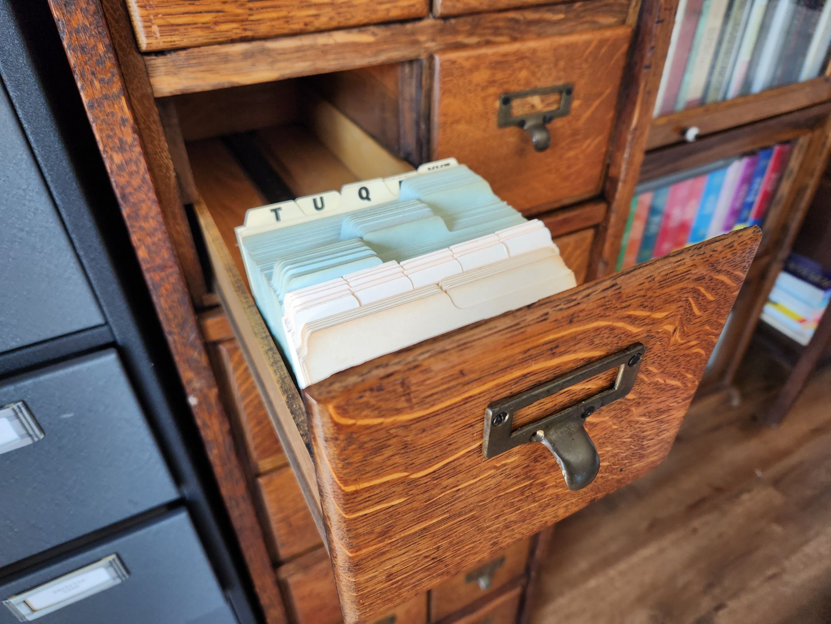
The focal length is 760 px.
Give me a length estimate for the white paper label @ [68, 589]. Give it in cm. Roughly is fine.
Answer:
6 cm
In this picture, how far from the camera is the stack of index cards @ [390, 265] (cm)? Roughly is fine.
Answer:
34 cm
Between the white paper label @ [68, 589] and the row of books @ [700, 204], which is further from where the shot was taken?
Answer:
The row of books
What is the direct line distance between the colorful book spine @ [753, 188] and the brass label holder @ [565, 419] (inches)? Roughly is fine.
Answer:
22 in
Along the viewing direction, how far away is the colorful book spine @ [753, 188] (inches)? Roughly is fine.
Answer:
31 in
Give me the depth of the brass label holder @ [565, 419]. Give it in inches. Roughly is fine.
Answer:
13 in
